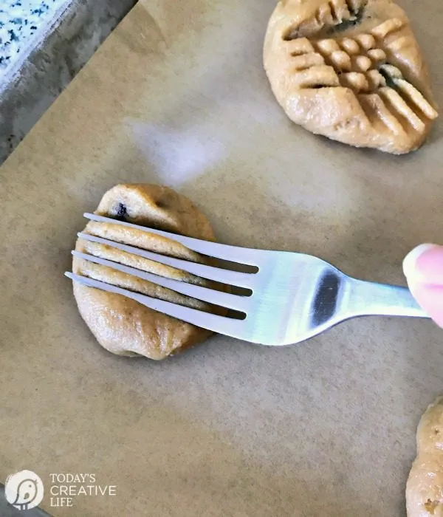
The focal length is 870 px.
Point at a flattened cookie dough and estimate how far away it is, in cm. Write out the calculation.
Position in the image: (125, 312)
Edge pixels: (134, 354), (148, 185)
Apparent size = √((148 − 134)² + (354 − 185)²) = 170 px
Real size ≈ 4.9 cm
Depth = focal length × real size / apparent size = 870 × 4.9 / 170 = 25.1 cm
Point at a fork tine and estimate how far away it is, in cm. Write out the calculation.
Position in the image: (181, 264)
Edge pixels: (77, 234), (252, 283)
Apparent size = √((252 − 77)² + (283 − 234)²) = 182 px
Real size ≈ 5.2 cm
Depth = focal length × real size / apparent size = 870 × 5.2 / 182 = 24.9 cm
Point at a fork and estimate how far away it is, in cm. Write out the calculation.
Position in the image: (272, 287)
Edge pixels: (68, 272), (425, 317)
Apparent size = √((425 − 68)² + (317 − 272)²) = 360 px
Real size ≈ 10.2 cm
Depth = focal length × real size / apparent size = 870 × 10.2 / 360 = 24.6 cm
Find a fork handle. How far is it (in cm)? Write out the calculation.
Position in the image: (381, 300)
Edge pixels: (345, 294), (428, 316)
Apparent size = √((428 − 345)² + (316 − 294)²) = 86 px
Real size ≈ 2.3 cm
Depth = focal length × real size / apparent size = 870 × 2.3 / 86 = 23.3 cm
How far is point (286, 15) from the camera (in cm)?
28.1
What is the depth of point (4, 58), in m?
0.29
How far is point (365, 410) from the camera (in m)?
0.26
